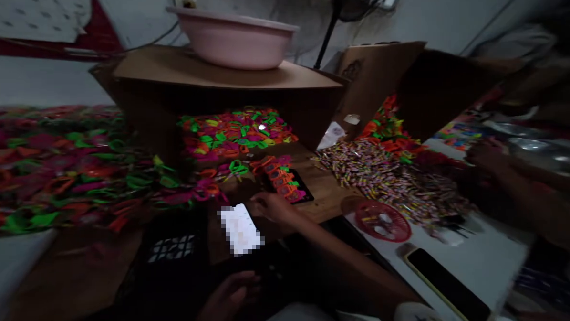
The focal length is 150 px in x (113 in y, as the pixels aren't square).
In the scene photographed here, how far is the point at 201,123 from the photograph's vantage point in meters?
0.642

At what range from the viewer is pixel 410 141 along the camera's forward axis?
2.558 ft

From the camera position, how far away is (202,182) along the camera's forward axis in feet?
1.481

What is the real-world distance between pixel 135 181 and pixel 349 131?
881 millimetres

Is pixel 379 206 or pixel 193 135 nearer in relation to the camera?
pixel 379 206

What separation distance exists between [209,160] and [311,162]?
0.410 metres

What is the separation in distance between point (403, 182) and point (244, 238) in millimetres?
626

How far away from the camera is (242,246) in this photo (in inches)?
13.55

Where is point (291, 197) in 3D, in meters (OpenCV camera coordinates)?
(0.014, 0.127, 0.386)

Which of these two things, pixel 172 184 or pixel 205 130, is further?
pixel 205 130

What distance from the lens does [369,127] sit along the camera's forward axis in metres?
0.747

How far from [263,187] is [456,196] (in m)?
0.733

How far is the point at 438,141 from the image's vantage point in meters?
1.089

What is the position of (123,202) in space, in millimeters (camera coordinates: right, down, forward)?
(-400, 136, 351)

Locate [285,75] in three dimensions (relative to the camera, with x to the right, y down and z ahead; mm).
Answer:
(1, -352, 466)

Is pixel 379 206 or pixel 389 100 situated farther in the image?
pixel 389 100

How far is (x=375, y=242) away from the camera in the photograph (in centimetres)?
42.0

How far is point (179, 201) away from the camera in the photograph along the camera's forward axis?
1.249 ft

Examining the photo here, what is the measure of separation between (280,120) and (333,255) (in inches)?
29.51

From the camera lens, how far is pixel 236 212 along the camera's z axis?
15.55 inches

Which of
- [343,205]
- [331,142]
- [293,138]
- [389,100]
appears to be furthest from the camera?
[389,100]

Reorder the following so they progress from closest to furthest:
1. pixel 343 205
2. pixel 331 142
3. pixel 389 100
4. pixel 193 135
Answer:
pixel 343 205
pixel 193 135
pixel 331 142
pixel 389 100

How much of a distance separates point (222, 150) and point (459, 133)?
1804 millimetres
